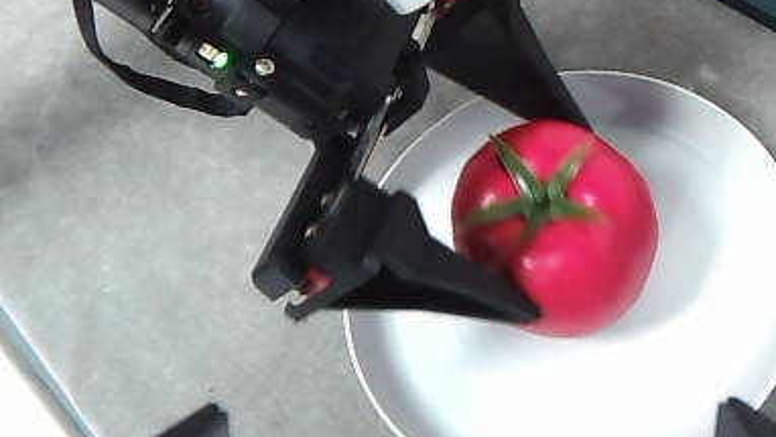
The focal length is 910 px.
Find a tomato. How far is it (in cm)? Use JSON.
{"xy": [557, 224], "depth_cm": 30.7}
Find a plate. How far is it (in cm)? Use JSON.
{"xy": [699, 338], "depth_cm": 34.9}
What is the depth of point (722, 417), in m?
0.119
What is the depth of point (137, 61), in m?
0.510
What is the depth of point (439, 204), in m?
0.406
